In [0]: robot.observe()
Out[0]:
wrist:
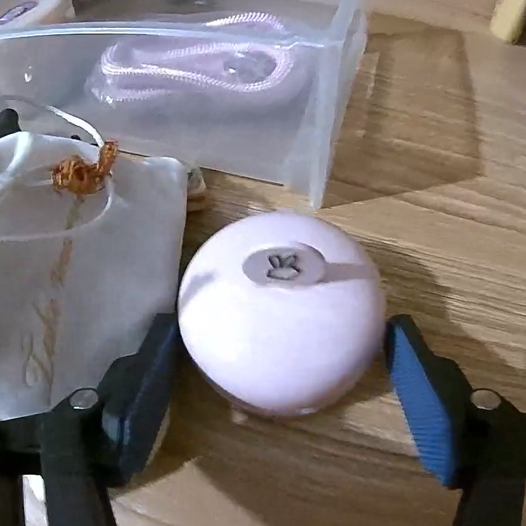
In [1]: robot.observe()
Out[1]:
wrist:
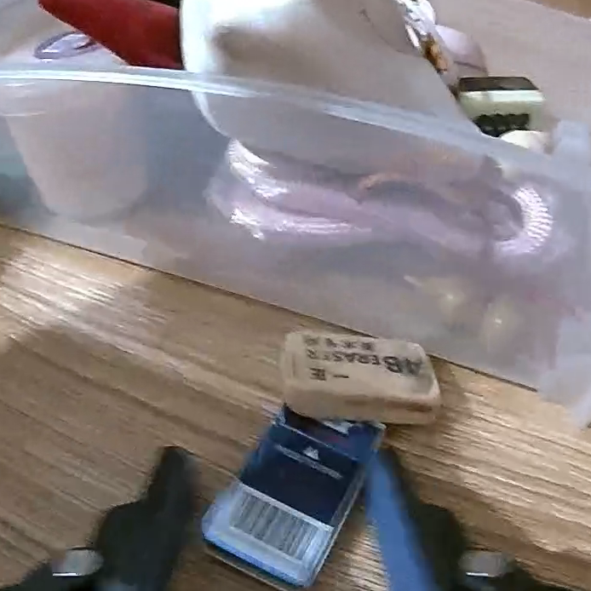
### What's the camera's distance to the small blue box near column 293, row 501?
Its depth is about 4.7 inches.

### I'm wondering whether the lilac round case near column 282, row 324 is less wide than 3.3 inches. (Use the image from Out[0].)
yes

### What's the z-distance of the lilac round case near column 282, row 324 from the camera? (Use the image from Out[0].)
Its depth is about 3.8 inches.

